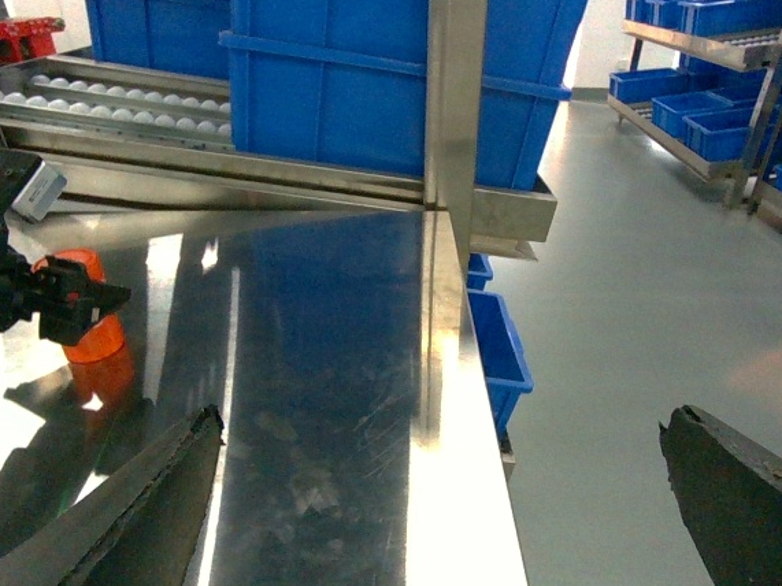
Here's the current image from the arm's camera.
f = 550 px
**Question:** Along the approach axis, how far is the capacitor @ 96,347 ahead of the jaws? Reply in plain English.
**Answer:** Along the gripper's pointing direction, the capacitor @ 96,347 lies ahead of the fingertips by 11.4 in.

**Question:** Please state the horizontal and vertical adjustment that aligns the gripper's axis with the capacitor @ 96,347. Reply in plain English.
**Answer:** To center the capacitor @ 96,347 on the tool axis, the gripper moves 10.0 in to the left and 7.5 in down.

